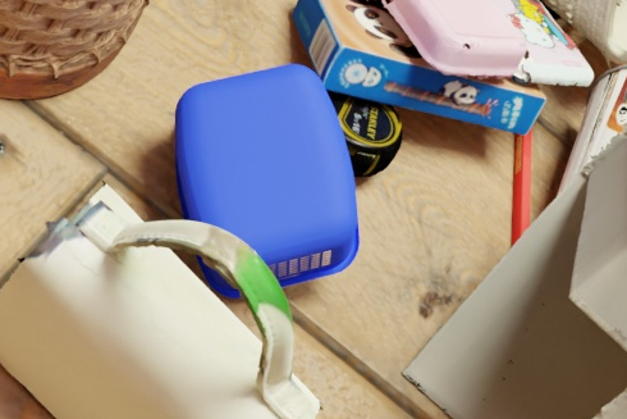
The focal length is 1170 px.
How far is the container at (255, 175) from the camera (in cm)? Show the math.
Opposite edges: (280, 65), (280, 286)
Physical size: about 12.0 cm
Size in pixels = 286 - 65 = 221 px
Distance = focal length * physical size / size in pixels = 1170 * 12.0 / 221 = 63.5 cm
